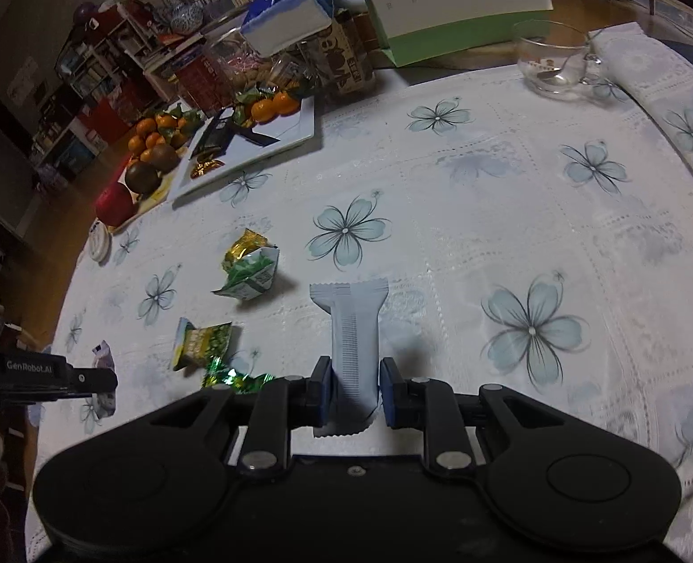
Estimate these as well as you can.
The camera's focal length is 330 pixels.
1. Can you see whether the surface at (215, 77) or the surface at (478, 118) is farther from the camera?
a: the surface at (478, 118)
b: the surface at (215, 77)
b
2. Let me know the depth of the surface at (455, 34).
a: 22 inches
b: 37 inches
c: 13 inches
d: 63 inches
c
3. How much more distant than the surface at (454, 101) is the surface at (168, 170)?
a: 7 inches
b: 11 inches
c: 5 inches
a
4. Say whether the surface at (278, 179) is located less than 31 inches from the camera that shot this.
a: Yes
b: No
a
5. Please tell me the depth of the surface at (616, 120) as seen from the camera.
a: 5 inches
b: 19 inches
c: 10 inches
d: 3 inches
c
